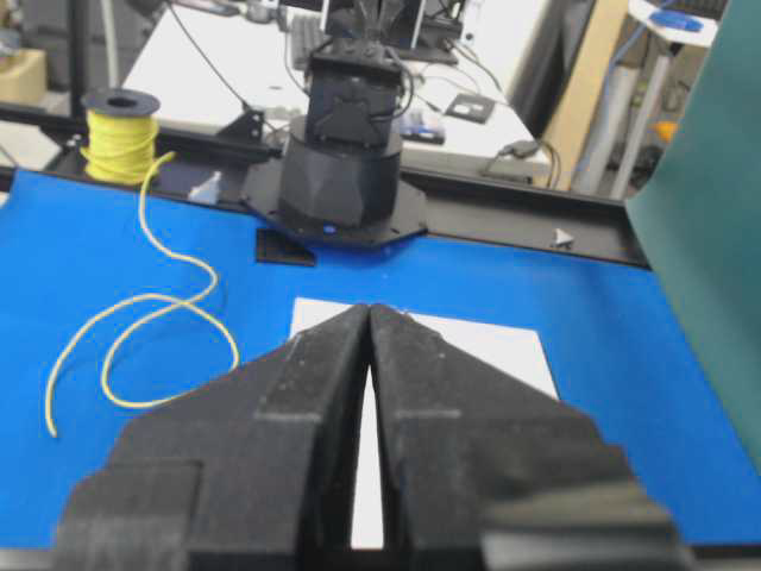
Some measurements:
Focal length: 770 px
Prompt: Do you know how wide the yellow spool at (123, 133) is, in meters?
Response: Roughly 0.068 meters.

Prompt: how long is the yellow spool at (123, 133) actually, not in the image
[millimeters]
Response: Roughly 100 millimeters.

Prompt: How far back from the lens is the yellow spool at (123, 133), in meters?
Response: Roughly 0.783 meters.

